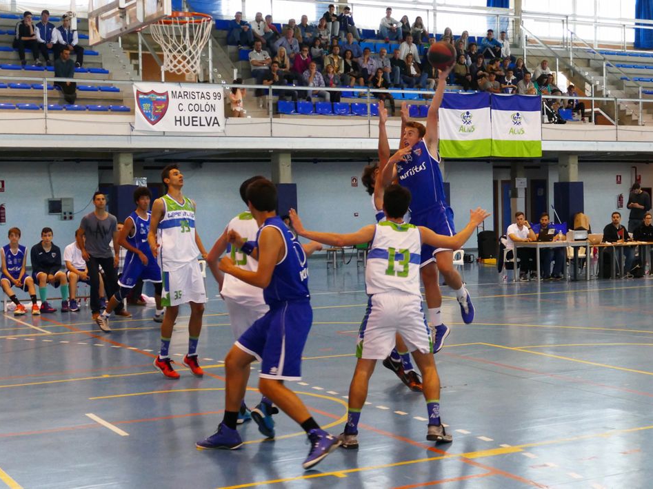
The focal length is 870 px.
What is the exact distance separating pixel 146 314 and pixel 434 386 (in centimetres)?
860

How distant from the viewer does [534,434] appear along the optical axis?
588cm

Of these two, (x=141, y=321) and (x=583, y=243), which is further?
(x=583, y=243)

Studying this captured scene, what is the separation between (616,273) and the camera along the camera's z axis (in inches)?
736

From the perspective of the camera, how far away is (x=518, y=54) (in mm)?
28822

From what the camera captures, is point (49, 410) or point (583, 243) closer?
point (49, 410)

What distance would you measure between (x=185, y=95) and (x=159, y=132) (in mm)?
1059

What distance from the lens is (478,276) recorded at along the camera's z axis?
19.5 meters

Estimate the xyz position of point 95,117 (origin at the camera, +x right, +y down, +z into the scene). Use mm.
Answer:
(-5045, -2778, 19140)

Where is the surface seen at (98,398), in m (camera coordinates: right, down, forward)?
(-1.90, 1.29, 7.33)

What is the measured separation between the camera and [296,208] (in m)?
24.7

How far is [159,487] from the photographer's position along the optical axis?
490 cm

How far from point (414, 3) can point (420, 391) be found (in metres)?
22.3

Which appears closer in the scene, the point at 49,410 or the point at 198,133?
the point at 49,410

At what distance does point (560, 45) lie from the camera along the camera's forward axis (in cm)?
3016

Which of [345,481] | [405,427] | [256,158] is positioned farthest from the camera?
[256,158]

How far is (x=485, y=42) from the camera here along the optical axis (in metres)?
27.4

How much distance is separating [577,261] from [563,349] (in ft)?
30.4

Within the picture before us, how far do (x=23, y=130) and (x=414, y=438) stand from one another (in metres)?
14.9

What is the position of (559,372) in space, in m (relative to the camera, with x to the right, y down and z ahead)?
(2.16, 1.18, 8.08)

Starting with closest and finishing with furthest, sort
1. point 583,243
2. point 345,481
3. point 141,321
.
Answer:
point 345,481 → point 141,321 → point 583,243

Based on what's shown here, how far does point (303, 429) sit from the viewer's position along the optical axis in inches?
221

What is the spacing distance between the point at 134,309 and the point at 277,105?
374 inches
